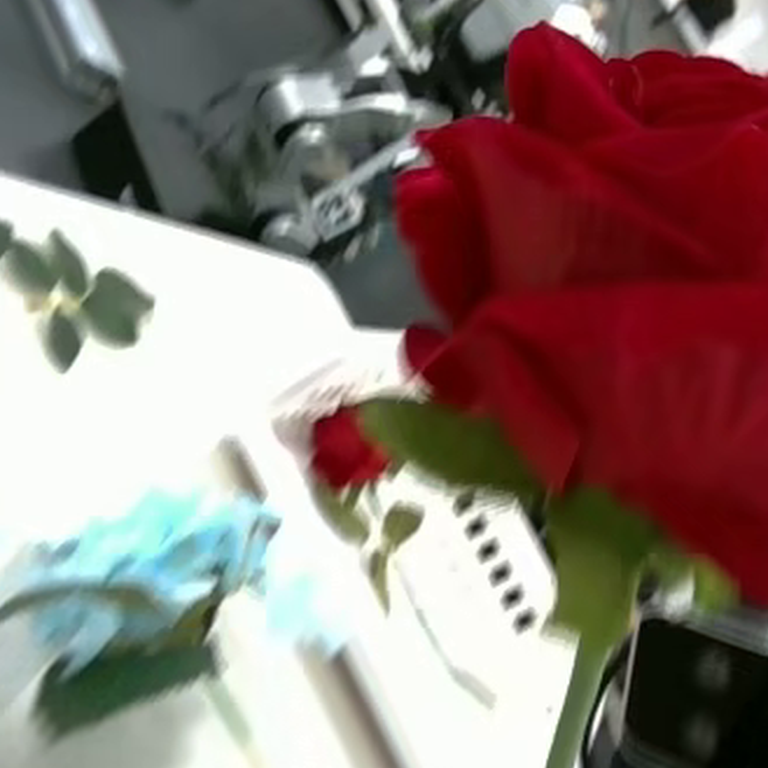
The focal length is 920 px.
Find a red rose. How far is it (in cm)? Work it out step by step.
Position in the image: (339, 447)
Edge pixels: (327, 418), (360, 485)
Span in pixels = sqrt((360 - 327)^2 + (485 - 418)^2) = 75 px
Physical span ≈ 6.2 cm
Depth = focal length * physical span / span in pixels = 920 * 6.2 / 75 = 76.1 cm
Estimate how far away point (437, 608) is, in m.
0.86
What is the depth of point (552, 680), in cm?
85.9
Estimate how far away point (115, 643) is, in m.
0.43
